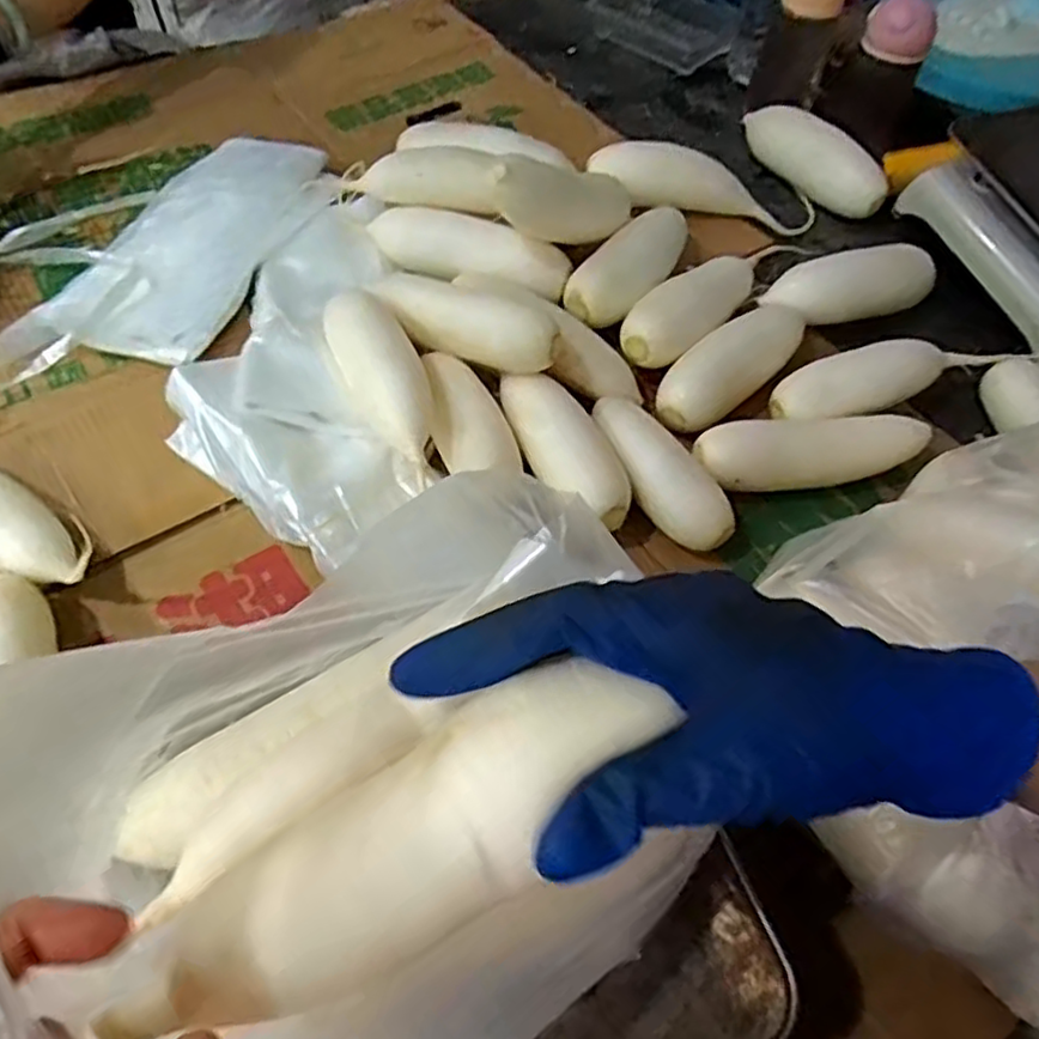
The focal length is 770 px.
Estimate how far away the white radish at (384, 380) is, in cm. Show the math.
Opposite edges: (341, 292), (425, 469)
Actual span ≈ 14.4 cm
Span in pixels = sqrt((425 - 341)^2 + (469 - 292)^2) = 196 px
Distance = focal length * actual span / span in pixels = 770 * 14.4 / 196 = 56.6 cm
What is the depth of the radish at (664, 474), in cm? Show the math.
Opposite edges: (596, 401), (721, 545)
Actual span ≈ 14.2 cm
Span in pixels = sqrt((721 - 596)^2 + (545 - 401)^2) = 191 px
Distance = focal length * actual span / span in pixels = 770 * 14.2 / 191 = 57.2 cm
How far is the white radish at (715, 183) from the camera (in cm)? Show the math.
Opposite edges: (586, 163), (814, 211)
Actual span ≈ 23.4 cm
Span in pixels = sqrt((814 - 586)^2 + (211 - 163)^2) = 233 px
Distance = focal length * actual span / span in pixels = 770 * 23.4 / 233 = 77.3 cm
